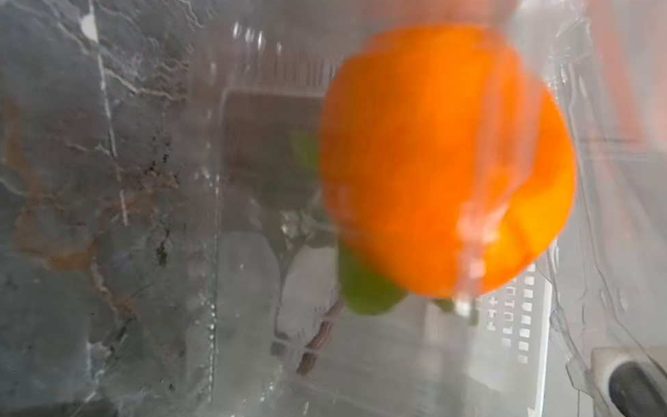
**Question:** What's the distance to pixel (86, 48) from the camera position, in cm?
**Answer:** 8.2 centimeters

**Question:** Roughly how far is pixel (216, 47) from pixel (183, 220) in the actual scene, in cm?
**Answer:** 4.2 centimeters

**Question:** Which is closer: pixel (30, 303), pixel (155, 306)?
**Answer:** Pixel (30, 303)

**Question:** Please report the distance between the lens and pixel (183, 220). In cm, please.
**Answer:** 11.0 centimeters

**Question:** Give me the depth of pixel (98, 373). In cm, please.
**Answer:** 9.0 centimeters

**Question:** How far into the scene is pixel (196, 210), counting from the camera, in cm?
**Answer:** 11.5 centimeters

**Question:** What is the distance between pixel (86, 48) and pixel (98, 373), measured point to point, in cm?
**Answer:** 5.8 centimeters

